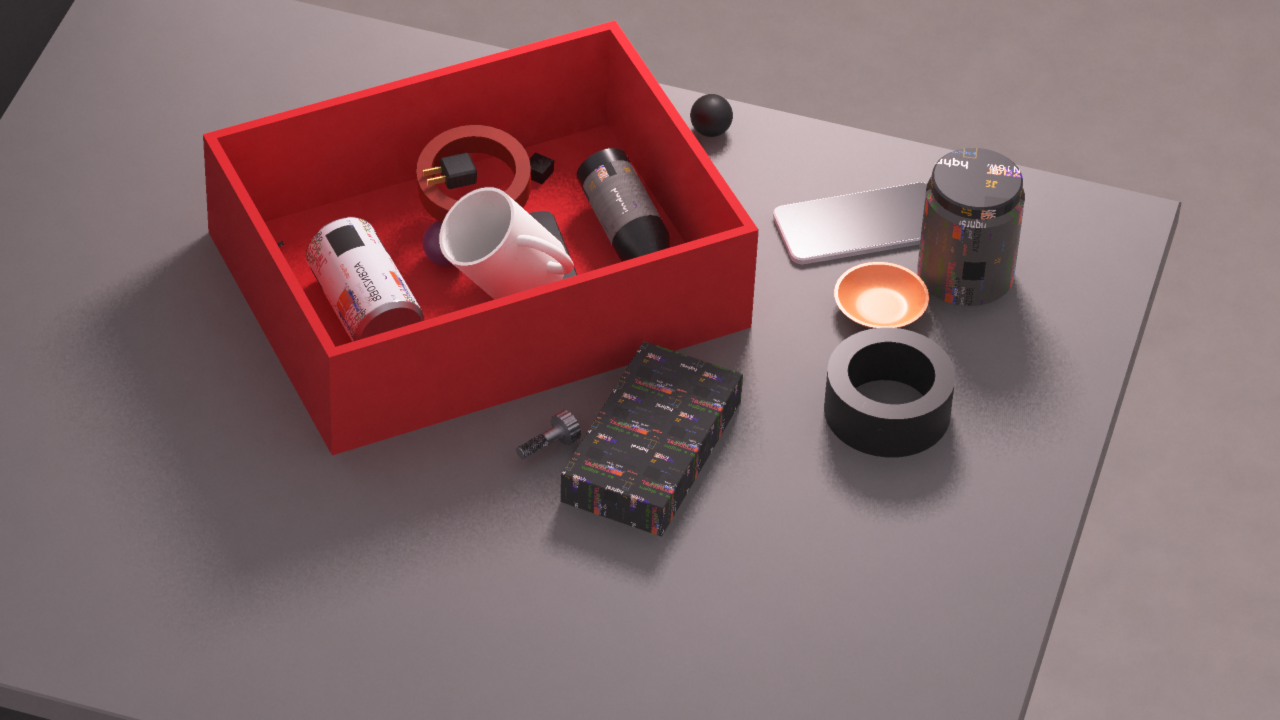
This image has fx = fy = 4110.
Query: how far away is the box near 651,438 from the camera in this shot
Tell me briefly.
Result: Estimated at 3.50 m.
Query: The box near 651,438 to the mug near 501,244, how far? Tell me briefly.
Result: Around 0.22 m, point to point.
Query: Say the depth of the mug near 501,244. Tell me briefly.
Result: Estimated at 3.56 m.
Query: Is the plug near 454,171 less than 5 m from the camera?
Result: Yes
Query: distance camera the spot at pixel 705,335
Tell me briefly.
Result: Maybe 3.63 m.
